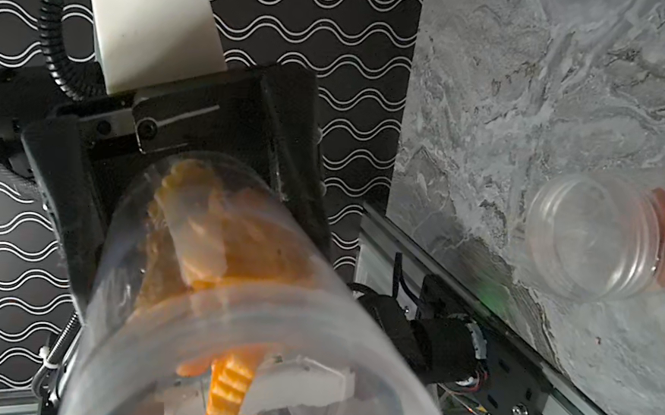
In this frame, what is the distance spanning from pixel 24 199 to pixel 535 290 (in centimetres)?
60.6

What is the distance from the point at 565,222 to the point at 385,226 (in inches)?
18.35

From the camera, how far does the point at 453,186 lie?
0.615 m

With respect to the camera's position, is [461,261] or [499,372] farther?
[461,261]

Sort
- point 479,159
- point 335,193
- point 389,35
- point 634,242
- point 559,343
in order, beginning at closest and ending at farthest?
point 634,242 → point 559,343 → point 479,159 → point 389,35 → point 335,193

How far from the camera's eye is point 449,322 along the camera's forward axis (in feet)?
1.836

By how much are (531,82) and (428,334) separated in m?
0.242

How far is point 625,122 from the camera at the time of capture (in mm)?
423

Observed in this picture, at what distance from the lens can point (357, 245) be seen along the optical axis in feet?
2.765

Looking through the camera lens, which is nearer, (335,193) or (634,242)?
(634,242)

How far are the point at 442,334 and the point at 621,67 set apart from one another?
10.45 inches

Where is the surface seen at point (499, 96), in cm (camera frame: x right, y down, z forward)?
(15.7, -9.8, 54.8)

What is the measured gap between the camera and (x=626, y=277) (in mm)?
269

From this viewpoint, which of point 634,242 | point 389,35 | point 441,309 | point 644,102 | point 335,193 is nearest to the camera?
point 634,242

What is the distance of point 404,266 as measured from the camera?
69.0cm

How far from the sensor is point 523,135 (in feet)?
1.697

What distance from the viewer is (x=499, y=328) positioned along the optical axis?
1.757 feet

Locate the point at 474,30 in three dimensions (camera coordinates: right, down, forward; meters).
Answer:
(0.140, -0.168, 0.584)

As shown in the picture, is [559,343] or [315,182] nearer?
[315,182]

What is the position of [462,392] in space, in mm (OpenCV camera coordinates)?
(131, 183, 552)

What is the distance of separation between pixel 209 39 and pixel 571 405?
41.7 centimetres

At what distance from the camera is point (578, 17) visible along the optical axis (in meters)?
0.463

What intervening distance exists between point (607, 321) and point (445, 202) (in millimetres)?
232
